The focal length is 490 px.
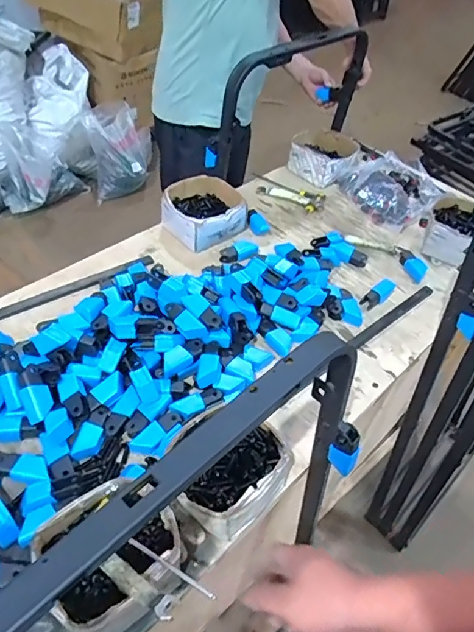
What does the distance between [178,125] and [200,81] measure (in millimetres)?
148

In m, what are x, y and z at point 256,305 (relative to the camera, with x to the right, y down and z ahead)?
(0.034, -0.019, 0.872)

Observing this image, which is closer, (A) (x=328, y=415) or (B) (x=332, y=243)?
(A) (x=328, y=415)

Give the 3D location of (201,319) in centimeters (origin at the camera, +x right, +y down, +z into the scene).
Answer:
(-5.9, 0.7, 80.6)

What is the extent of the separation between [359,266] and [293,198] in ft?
0.882

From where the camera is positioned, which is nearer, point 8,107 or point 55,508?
point 55,508

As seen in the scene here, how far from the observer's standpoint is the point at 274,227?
1137 mm

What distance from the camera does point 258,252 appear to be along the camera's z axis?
105.1cm

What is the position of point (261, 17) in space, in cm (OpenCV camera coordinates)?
(6.3, -78.3, 127.7)

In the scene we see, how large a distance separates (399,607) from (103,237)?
218.8 cm

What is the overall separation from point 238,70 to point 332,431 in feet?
2.709

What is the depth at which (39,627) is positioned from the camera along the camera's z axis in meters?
0.564

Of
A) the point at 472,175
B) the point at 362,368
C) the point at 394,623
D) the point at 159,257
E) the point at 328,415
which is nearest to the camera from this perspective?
the point at 394,623

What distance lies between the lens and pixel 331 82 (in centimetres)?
150.7

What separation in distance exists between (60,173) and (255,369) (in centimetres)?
203.2

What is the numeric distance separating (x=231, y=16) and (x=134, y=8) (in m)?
1.480

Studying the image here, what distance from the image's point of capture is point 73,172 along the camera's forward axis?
98.48 inches

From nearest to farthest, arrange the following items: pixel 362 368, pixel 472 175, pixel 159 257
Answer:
1. pixel 362 368
2. pixel 159 257
3. pixel 472 175

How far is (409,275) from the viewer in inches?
40.96

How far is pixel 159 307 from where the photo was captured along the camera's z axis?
85.3 cm

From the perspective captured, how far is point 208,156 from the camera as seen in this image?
1.179 metres

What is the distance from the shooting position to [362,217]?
1187 mm

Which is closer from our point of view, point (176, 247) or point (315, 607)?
point (315, 607)
